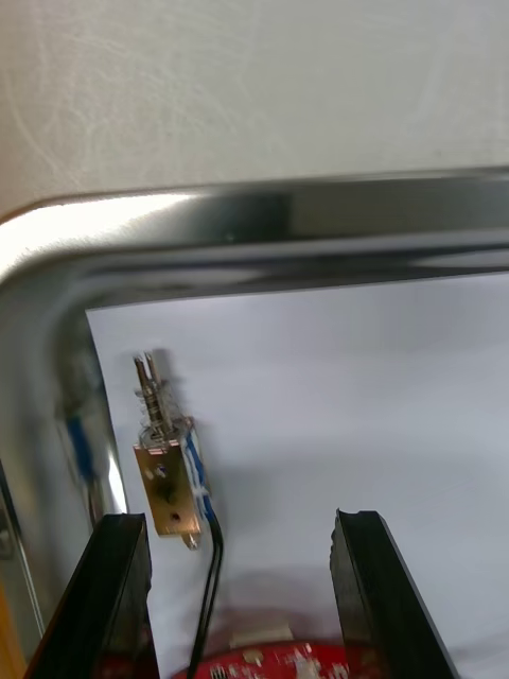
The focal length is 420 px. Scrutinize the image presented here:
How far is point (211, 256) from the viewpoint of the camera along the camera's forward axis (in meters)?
0.088

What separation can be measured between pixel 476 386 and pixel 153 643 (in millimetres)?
139

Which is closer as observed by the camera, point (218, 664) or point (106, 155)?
point (106, 155)

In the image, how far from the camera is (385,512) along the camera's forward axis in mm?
133

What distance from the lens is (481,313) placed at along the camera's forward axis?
0.381 ft

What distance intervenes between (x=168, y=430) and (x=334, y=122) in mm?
91

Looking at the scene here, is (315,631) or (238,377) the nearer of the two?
(238,377)

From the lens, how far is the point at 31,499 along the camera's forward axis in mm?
102

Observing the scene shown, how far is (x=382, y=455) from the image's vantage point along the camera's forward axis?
0.127 meters

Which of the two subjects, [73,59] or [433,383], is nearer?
[73,59]

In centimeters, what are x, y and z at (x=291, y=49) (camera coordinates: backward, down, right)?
(-9.9, -6.7, 1.1)

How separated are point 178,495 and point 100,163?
9.0cm

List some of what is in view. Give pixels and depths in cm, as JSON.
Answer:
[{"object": "metal tray", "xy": [318, 213], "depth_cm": 7.9}]

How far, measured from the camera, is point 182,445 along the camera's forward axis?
11.2 centimetres

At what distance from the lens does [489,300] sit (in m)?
0.115

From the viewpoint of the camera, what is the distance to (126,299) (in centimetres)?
11.2

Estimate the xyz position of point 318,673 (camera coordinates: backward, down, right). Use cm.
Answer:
(-12.9, 10.8, 2.3)

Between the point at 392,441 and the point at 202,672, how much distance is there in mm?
94
